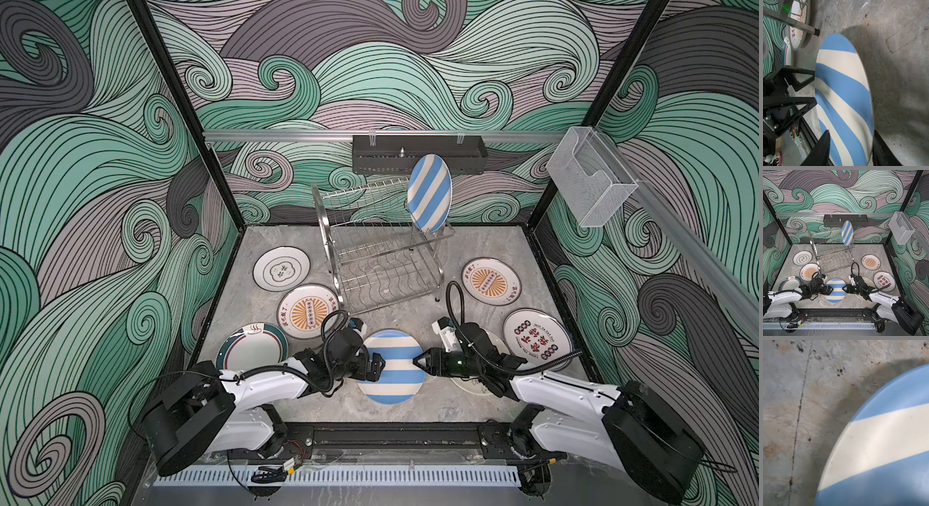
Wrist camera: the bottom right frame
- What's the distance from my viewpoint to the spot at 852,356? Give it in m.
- 0.131 m.
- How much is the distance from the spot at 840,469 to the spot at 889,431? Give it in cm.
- 3.6 cm.
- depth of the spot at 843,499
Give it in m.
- 0.092 m.
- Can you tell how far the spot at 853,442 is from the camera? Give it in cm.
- 9.5 cm.
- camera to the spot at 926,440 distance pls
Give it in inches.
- 4.2 in.
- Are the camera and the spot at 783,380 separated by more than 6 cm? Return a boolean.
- True
